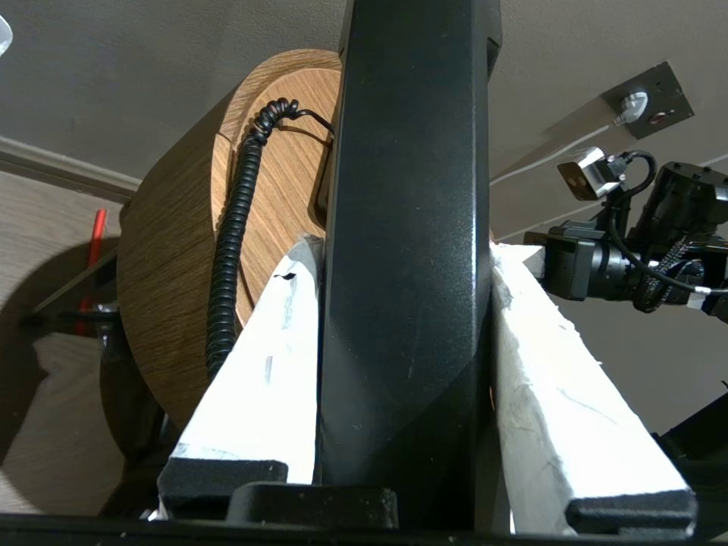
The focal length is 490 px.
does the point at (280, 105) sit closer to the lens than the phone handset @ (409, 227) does Nope
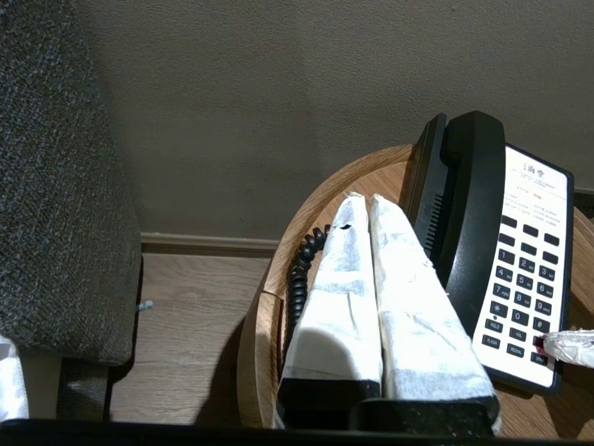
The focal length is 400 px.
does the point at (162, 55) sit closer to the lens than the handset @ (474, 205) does Nope
